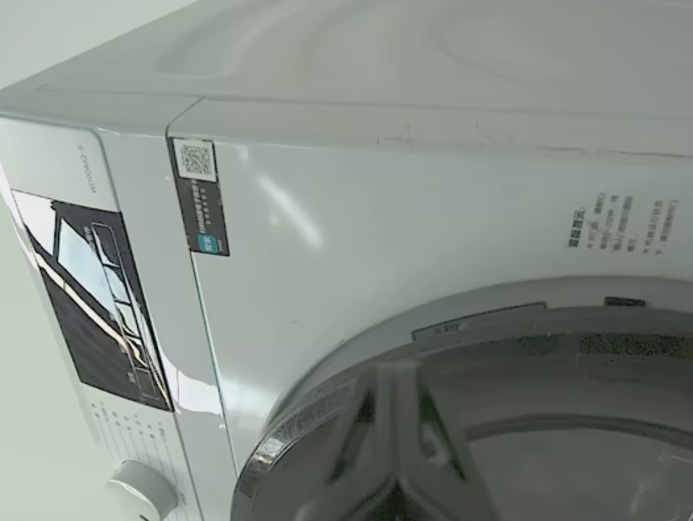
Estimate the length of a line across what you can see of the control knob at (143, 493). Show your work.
Real size: about 5.8 cm
Edge pixels: (117, 464), (165, 519)
Size in the image = sqrt((165 - 117)^2 + (519 - 464)^2) = 73 px
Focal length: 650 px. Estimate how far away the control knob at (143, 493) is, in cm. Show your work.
Distance from the camera = focal length * real size / size in the image = 650 * 5.8 / 73 = 51.6 cm
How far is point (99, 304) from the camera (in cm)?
42.0
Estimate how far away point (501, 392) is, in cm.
34.3
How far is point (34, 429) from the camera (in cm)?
142.2
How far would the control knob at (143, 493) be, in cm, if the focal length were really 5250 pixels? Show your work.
Distance from the camera = focal length * real size / size in the image = 5250 * 5.8 / 73 = 417.1 cm
